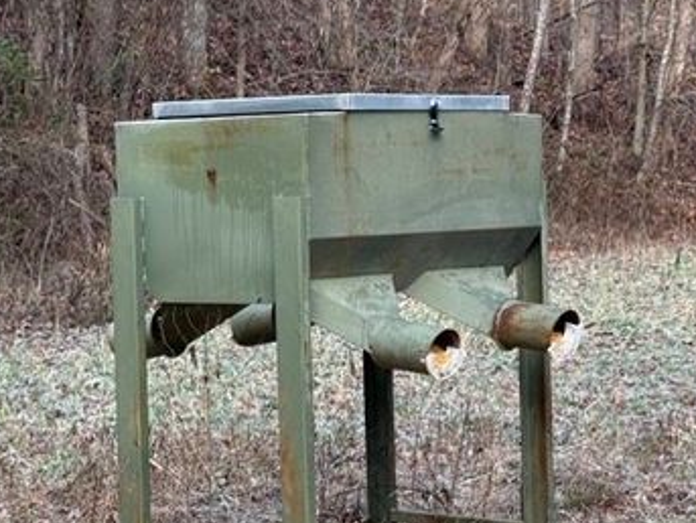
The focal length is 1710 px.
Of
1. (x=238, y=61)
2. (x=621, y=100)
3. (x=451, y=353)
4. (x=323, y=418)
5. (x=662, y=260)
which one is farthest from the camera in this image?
(x=621, y=100)

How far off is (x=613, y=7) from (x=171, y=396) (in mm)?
20331

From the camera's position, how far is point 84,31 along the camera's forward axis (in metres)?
18.2

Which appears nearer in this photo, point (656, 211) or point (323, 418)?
point (323, 418)

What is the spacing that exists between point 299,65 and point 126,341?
15.8m

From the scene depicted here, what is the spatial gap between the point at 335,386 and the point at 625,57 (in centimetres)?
1885

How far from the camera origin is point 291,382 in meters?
5.55

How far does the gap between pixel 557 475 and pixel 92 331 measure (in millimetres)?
6339

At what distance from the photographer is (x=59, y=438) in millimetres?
8907

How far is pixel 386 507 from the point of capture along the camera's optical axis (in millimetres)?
6995

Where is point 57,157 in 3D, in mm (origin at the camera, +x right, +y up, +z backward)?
(-2663, 958, -15690)

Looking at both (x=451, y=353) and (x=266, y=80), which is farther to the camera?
(x=266, y=80)

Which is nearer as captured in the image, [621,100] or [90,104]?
[90,104]

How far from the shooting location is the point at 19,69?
16.1 meters

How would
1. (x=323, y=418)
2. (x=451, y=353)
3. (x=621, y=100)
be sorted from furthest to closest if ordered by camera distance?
1. (x=621, y=100)
2. (x=323, y=418)
3. (x=451, y=353)

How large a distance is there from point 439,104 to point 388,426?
165 cm

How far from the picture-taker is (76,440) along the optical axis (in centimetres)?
881

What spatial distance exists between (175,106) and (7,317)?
27.7 feet

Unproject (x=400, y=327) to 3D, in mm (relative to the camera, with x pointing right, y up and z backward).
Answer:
(168, -210, -5439)

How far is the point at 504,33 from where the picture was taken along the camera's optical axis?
2582cm

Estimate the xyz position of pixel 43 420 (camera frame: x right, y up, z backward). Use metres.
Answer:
(-1.69, -0.88, -9.45)

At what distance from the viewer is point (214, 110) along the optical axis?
5.78 meters

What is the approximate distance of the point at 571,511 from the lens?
744 centimetres
